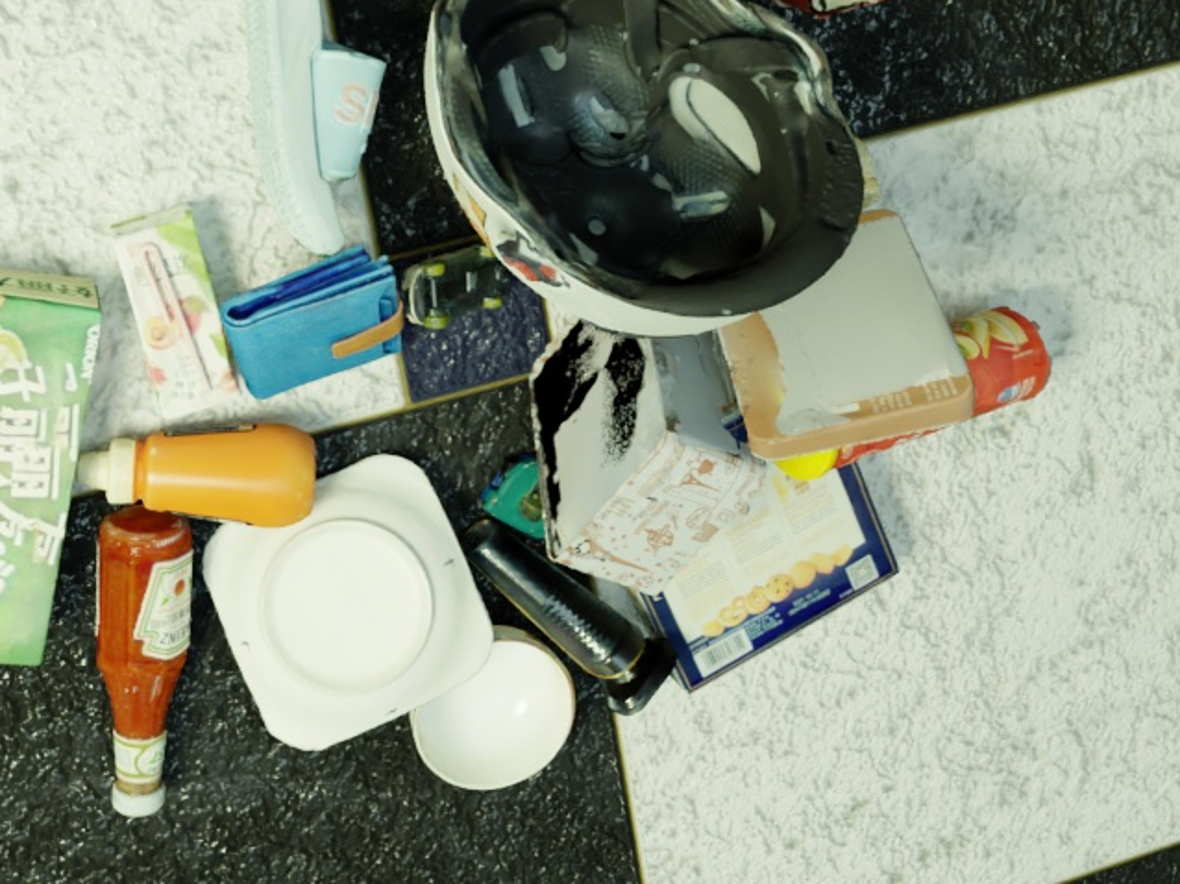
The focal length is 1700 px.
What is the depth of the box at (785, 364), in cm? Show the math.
Edge pixels: (540, 476), (954, 336)
Physical span parallel to the image plane ≈ 26.8 cm
Apparent span = √((954 − 540)² + (476 − 336)²) = 437 px
Depth = focal length × physical span / apparent span = 1700 × 26.8 / 437 = 104.3 cm
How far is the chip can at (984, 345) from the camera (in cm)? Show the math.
Edge pixels: (776, 463), (1050, 361)
Physical span parallel to the image plane ≈ 19.7 cm
Apparent span = √((1050 − 776)² + (463 − 361)²) = 292 px
Depth = focal length × physical span / apparent span = 1700 × 19.7 / 292 = 114.7 cm
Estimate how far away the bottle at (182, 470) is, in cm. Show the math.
Edge pixels: (78, 476), (317, 476)
Physical span parallel to the image plane ≈ 15.1 cm
Apparent span = 317 − 78 = 239 px
Depth = focal length × physical span / apparent span = 1700 × 15.1 / 239 = 107.4 cm
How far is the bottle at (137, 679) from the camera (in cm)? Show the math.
Edge pixels: (147, 508), (139, 817)
Physical span parallel to the image plane ≈ 19.9 cm
Apparent span = √((147 − 139)² + (817 − 508)²) = 309 px
Depth = focal length × physical span / apparent span = 1700 × 19.9 / 309 = 109.5 cm
